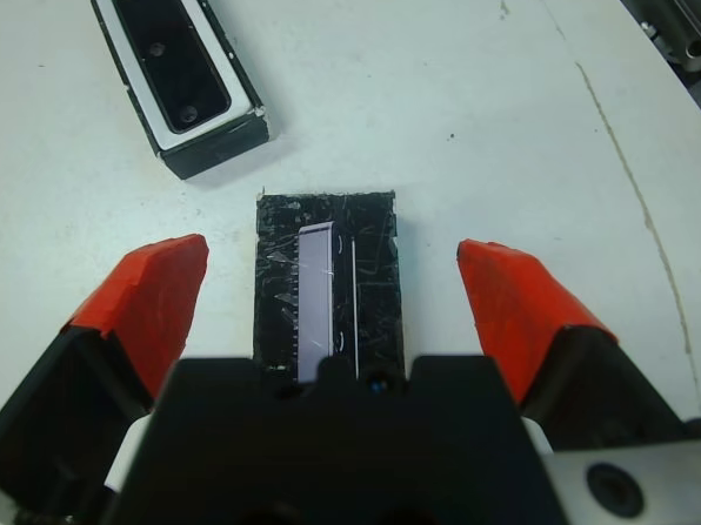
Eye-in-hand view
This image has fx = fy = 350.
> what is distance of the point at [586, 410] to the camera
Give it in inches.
2.7 in
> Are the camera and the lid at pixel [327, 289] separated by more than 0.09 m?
Yep
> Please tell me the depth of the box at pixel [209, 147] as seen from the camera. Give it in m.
0.151 m
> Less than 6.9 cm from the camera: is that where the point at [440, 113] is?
Nope
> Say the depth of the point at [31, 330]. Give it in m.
0.146 m
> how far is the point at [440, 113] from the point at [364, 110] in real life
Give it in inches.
1.4 in
